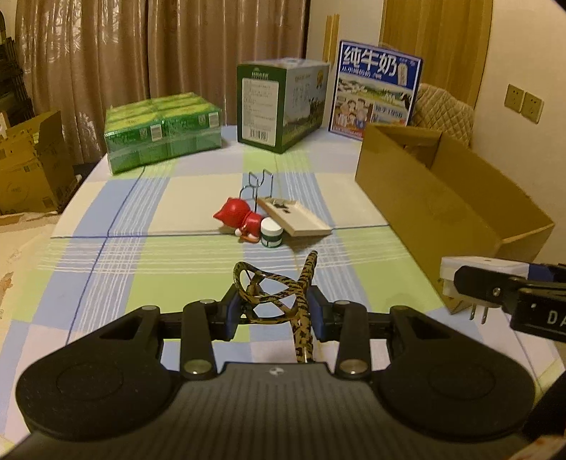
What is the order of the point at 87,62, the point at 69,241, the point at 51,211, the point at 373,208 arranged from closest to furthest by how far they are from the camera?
the point at 69,241 < the point at 373,208 < the point at 51,211 < the point at 87,62

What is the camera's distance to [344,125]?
704 mm

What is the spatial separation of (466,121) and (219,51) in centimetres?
123.6

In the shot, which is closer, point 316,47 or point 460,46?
point 460,46

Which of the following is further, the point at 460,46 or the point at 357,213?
the point at 460,46

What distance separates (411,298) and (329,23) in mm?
1094

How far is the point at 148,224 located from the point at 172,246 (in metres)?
0.069

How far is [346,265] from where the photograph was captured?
13.96 inches

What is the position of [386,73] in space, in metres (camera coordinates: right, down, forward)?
(0.267, -0.397, 0.558)

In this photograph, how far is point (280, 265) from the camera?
0.347 m

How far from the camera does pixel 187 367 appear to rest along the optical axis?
0.059 m

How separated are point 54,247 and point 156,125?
0.312 m

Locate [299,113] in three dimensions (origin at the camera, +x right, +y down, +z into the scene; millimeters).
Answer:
(40, -278, 593)

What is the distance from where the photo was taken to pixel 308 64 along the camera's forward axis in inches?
22.81

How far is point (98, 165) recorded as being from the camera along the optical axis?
51.1 cm

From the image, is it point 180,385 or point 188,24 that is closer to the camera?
point 180,385

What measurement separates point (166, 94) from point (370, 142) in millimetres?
1271

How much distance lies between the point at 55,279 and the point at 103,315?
4.68 inches

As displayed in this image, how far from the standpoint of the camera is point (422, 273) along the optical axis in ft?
1.142

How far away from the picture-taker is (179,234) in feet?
1.226

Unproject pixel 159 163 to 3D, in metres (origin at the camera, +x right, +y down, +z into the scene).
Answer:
(-0.268, -0.143, 0.523)

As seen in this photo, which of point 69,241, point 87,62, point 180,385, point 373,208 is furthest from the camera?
point 87,62

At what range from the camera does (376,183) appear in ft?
1.473
